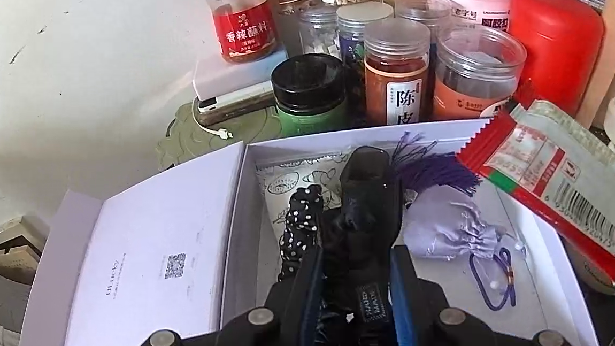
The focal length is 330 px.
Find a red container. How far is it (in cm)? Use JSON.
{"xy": [561, 33], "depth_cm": 24.0}
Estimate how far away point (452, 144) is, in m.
0.29
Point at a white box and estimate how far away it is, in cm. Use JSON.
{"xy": [201, 209], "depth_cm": 23.1}
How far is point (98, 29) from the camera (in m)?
0.30
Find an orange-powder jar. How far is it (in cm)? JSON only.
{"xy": [394, 43], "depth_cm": 26.4}
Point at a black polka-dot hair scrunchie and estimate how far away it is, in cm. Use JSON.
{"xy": [306, 204], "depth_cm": 21.5}
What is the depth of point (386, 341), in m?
0.11
